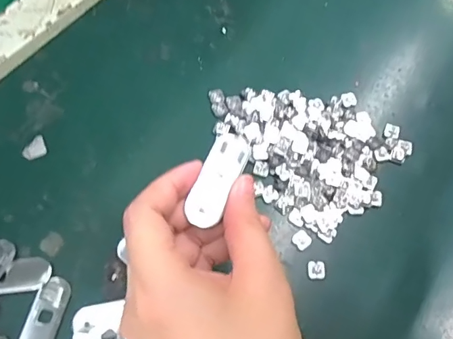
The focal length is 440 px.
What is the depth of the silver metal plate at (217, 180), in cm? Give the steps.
Endpoints: (237, 135), (195, 226)
True size ≈ 5.0 cm
Apparent size = √((237 - 195)² + (226 - 135)²) = 100 px
Distance from the camera = focal length × true size / apparent size = 440 × 5.0 / 100 = 22.0 cm
